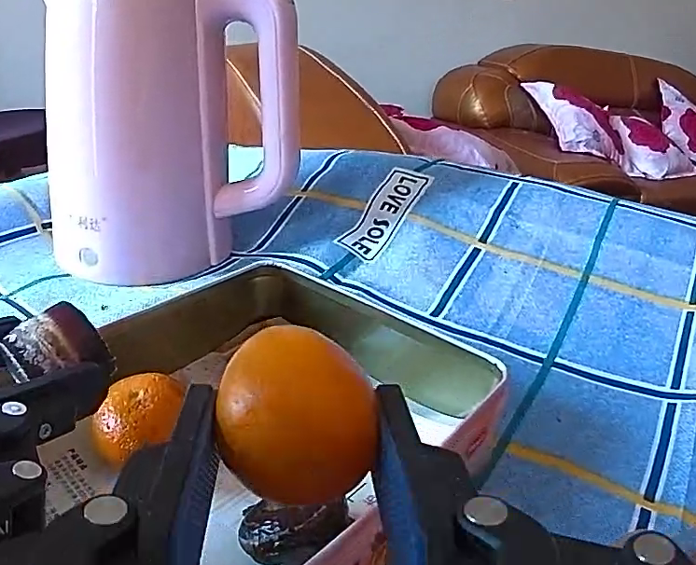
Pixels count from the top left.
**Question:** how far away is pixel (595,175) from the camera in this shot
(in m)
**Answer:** 1.910

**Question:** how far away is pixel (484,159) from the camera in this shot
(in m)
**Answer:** 1.444

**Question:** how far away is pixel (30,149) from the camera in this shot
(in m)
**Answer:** 1.567

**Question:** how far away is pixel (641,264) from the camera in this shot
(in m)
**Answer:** 0.356

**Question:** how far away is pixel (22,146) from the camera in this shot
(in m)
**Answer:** 1.548

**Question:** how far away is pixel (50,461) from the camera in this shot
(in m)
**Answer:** 0.219

